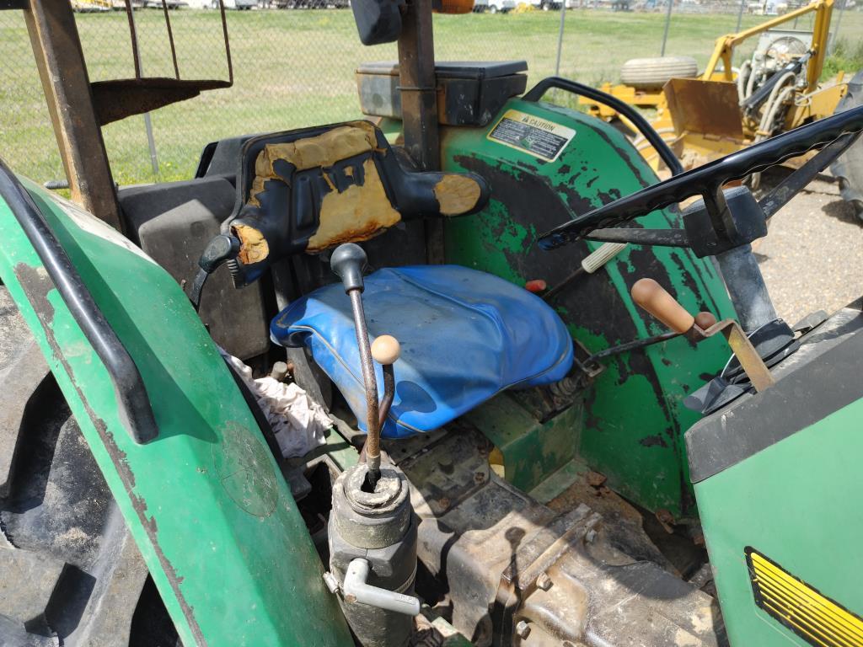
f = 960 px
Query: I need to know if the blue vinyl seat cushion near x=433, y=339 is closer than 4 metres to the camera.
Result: Yes.
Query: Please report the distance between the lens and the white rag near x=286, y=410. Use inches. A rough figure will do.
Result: 63
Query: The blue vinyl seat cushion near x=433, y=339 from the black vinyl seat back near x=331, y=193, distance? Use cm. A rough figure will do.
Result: 36
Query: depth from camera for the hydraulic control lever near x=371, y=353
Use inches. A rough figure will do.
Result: 46
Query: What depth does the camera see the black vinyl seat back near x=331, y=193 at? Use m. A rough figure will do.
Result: 1.70
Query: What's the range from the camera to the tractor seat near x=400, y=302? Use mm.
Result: 1660
